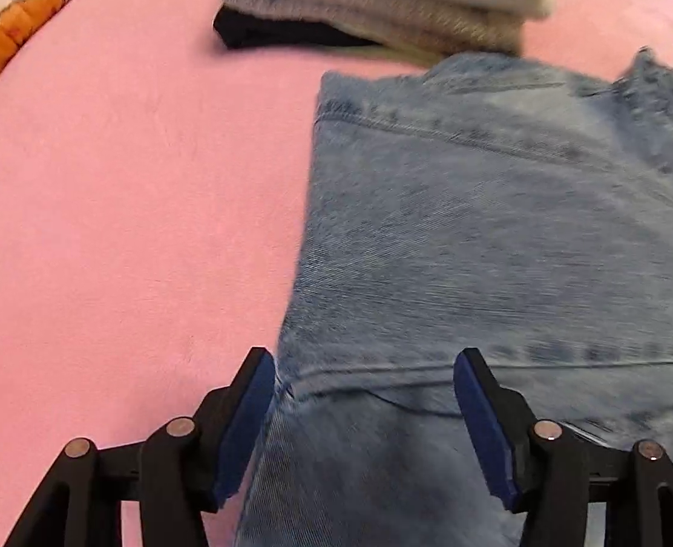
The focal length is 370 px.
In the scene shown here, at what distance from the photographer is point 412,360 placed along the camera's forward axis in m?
0.161

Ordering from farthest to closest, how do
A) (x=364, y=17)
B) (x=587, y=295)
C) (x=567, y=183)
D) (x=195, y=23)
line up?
(x=195, y=23) > (x=364, y=17) > (x=567, y=183) > (x=587, y=295)

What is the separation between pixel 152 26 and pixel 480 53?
32.6 centimetres

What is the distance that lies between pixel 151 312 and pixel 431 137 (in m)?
0.187

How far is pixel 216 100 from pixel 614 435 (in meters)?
0.334

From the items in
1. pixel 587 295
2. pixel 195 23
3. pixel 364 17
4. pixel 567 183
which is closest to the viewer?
pixel 587 295

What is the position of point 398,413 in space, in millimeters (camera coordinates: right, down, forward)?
(27, 62, 155)

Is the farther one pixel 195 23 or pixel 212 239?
pixel 195 23

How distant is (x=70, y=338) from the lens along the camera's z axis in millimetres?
181

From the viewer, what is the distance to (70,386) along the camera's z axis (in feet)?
0.557

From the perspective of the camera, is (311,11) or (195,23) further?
(195,23)

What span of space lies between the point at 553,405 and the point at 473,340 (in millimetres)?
54

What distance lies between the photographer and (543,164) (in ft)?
0.641

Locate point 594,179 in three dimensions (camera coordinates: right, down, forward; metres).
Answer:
(0.165, -0.060, 0.192)

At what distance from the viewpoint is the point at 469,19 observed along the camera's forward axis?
20.8cm

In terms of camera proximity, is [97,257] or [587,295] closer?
[587,295]

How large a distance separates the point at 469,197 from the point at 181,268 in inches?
6.37

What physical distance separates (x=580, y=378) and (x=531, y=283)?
57 mm

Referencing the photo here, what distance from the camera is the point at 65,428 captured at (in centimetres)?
16.1

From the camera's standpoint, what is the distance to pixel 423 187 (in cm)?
19.1

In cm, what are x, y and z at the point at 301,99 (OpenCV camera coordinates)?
(-2.5, -12.0, 23.8)

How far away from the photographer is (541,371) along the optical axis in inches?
6.15

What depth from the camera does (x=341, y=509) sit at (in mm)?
143
